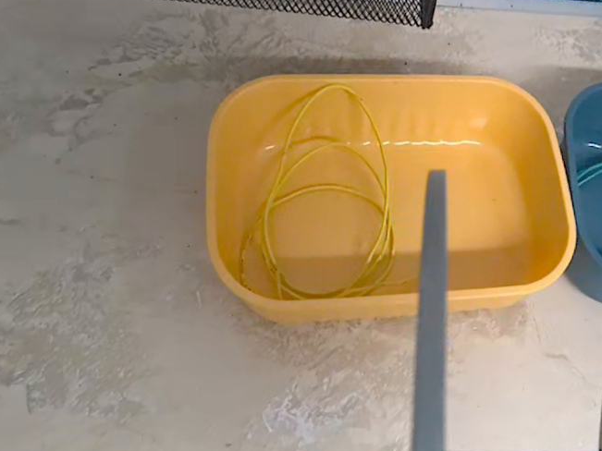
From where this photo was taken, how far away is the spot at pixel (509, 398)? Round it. Roughly 42 centimeters from the viewpoint.
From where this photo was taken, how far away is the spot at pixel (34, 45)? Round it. Roughly 56 centimeters from the viewpoint.
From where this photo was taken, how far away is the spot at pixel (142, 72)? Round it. Roughly 54 centimeters from the viewpoint.
